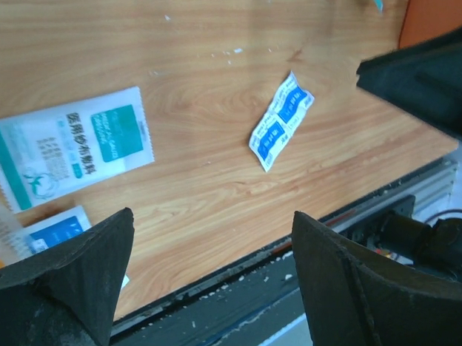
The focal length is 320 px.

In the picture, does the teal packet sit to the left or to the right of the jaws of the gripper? Left.
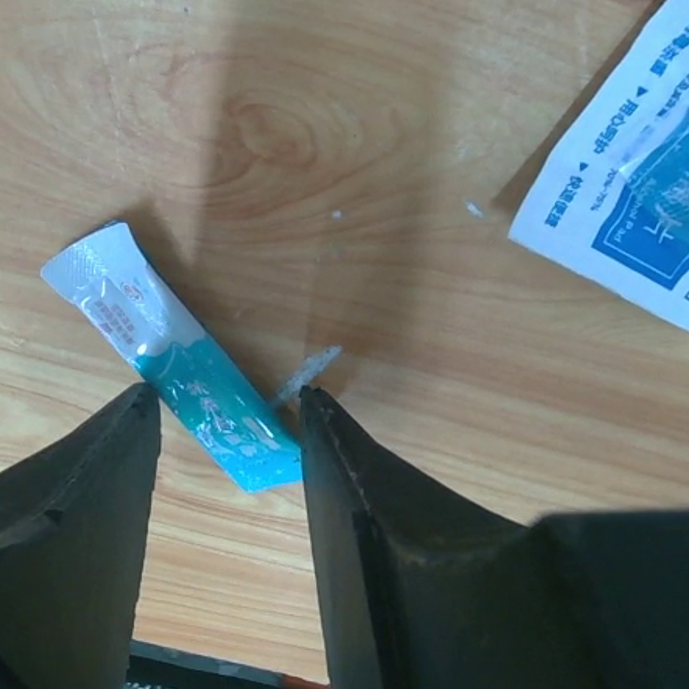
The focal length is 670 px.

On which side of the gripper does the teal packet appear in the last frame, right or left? Left.
